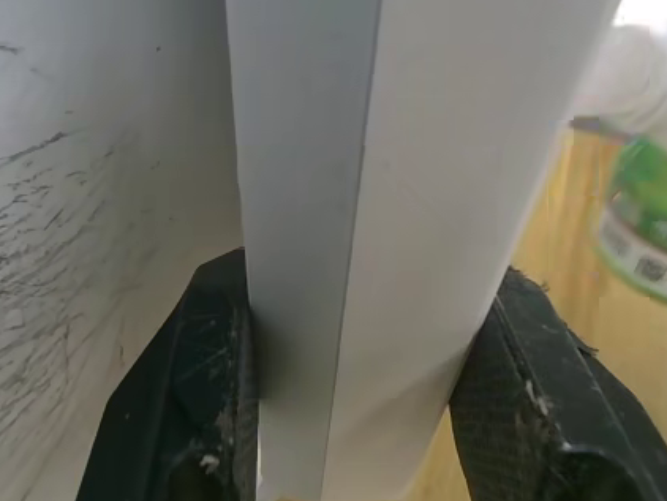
Question: Could you estimate how far the spot at (269, 241) is from the camera?
1) 14.0 cm
2) 6.5 cm
Answer: 2

Question: Calculate the distance from the spot at (256, 203) to the spot at (51, 120).
1) 6.9 cm
2) 15.0 cm
3) 3.2 cm
Answer: 3

Question: How far off is the spot at (264, 357) from whoever took this picture?
1) 14.7 cm
2) 7.8 cm
Answer: 2

Question: Straight-line distance, the spot at (264, 357) to the spot at (241, 495)?
Answer: 1.8 cm

